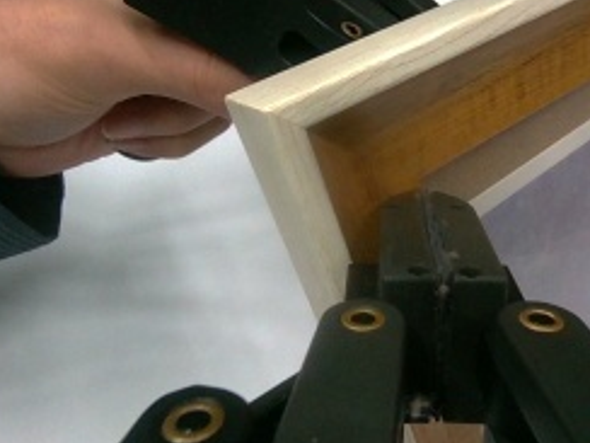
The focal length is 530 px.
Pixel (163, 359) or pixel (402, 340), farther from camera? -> pixel (163, 359)
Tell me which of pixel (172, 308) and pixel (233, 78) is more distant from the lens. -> pixel (172, 308)
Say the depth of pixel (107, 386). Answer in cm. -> 26.4
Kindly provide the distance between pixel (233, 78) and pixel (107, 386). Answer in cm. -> 18.6
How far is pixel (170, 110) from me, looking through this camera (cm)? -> 17.1
